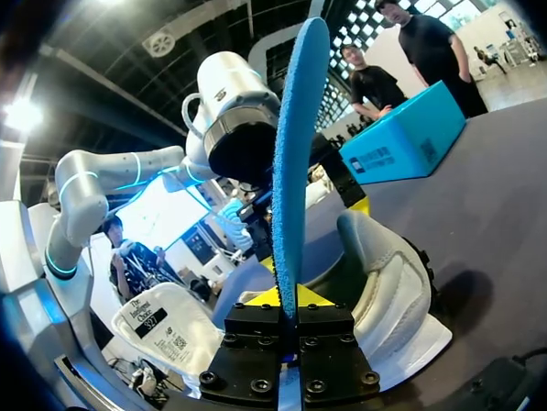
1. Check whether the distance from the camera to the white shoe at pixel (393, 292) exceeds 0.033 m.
Yep.
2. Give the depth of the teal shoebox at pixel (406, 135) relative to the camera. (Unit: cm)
29.0 cm.
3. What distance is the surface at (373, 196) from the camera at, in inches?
17.2 in.
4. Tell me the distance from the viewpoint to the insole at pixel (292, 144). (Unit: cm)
7.2 cm.
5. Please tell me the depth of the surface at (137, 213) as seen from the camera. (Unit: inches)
64.0 in.
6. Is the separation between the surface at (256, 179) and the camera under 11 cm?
Nope.
